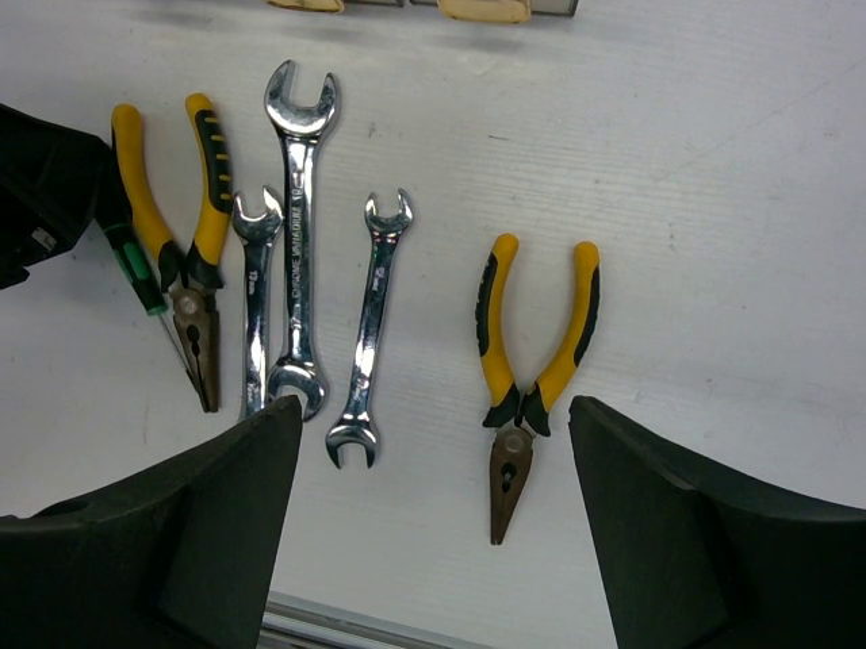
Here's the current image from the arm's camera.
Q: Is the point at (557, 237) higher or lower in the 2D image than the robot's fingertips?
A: The point at (557, 237) is higher in the 2D image.
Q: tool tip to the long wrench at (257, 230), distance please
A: Estimated at 17.5 centimetres.
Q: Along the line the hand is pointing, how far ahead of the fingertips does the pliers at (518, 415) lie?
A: 6.4 centimetres in the pointing direction.
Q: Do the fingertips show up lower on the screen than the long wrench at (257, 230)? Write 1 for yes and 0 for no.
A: 1.
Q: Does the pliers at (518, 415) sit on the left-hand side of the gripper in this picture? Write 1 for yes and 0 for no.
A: 0
